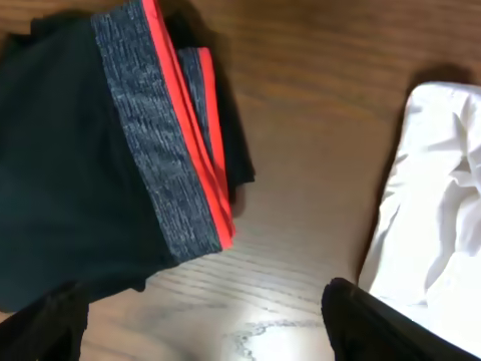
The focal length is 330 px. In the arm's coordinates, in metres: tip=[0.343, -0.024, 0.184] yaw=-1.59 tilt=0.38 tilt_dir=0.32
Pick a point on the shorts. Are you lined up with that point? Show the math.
Shorts: pixel (33, 171)
Spot straight below the gripper: (230, 208)
Gap right in the picture ≈ -0.124 m
Gap up in the picture ≈ 0.027 m
Picture right, in the arm's axes = (cos(yaw), sin(yaw)) = (cos(-1.59), sin(-1.59)) = (-0.019, -1.000)
Picture up, in the arm's axes = (-sin(yaw), cos(yaw)) = (1.000, -0.019)
Move = gap right × picture right + gap up × picture up = -0.124 × (-0.019, -1.000) + 0.027 × (1.000, -0.019) = (0.029, 0.123) m
New position = tip + move = (0.343, -0.024) + (0.029, 0.123) = (0.372, 0.099) m
Distance to move = √(0.029² + 0.123²) = 0.126 m
Lined up (within 0.02 m)? 0.126 ≥ 0.02, so no
